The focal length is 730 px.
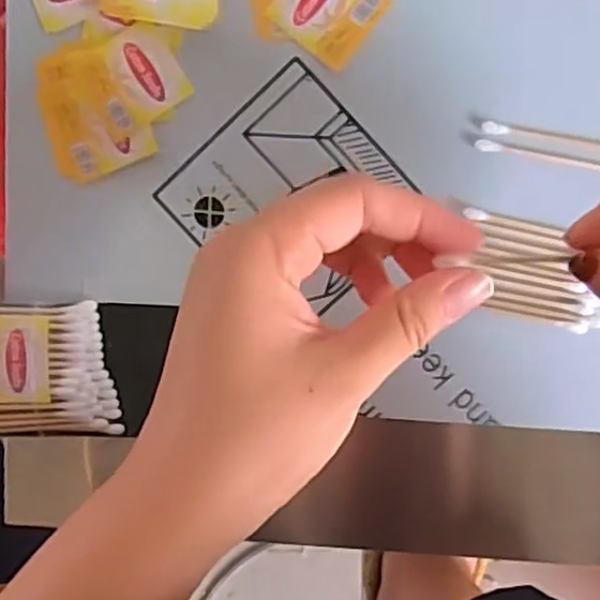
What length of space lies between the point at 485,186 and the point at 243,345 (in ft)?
0.521

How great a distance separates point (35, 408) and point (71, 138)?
12.4cm

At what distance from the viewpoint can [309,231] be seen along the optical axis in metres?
0.223

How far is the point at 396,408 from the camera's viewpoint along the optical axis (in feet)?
1.086

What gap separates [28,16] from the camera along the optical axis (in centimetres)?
34.3

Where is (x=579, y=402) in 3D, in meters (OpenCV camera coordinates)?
(0.123, 0.045, 0.315)

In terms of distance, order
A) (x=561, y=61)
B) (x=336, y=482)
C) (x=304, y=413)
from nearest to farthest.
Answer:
(x=304, y=413), (x=561, y=61), (x=336, y=482)

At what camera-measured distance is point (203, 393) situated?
218 millimetres

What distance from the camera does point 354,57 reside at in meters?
0.325

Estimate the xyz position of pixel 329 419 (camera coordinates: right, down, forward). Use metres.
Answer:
(0.009, 0.036, 0.218)

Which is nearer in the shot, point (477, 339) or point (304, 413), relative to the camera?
point (304, 413)

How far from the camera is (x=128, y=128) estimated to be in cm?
33.7

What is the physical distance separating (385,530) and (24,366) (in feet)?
1.233

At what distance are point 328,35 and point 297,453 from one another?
7.77 inches

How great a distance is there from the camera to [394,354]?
0.224 m

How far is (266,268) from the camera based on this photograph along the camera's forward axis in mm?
216

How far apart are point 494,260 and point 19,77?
231mm

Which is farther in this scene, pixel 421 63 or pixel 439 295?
pixel 421 63

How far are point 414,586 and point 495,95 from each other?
289 millimetres

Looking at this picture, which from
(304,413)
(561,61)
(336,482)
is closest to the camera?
(304,413)

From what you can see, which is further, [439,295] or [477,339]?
[477,339]

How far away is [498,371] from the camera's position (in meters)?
0.326

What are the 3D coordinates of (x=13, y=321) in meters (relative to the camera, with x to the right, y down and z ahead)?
(-0.128, 0.010, 0.331)
